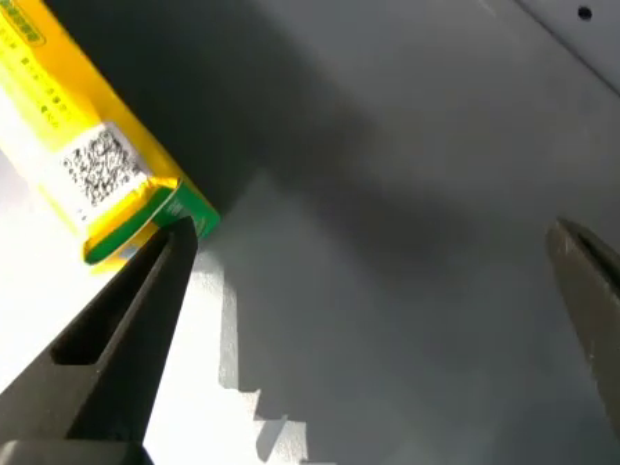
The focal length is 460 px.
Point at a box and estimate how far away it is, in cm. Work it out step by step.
Position in the image: (60, 132)
Edge pixels: (5, 154), (101, 74)
Apparent span = sqrt((101 - 5)**2 + (154 - 74)**2) = 125 px
Actual span ~ 3.3 cm
Distance from the camera = focal length * actual span / apparent span = 460 * 3.3 / 125 = 12.1 cm
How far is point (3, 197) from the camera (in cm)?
15.9
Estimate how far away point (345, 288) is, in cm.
15.7
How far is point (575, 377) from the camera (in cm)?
16.1
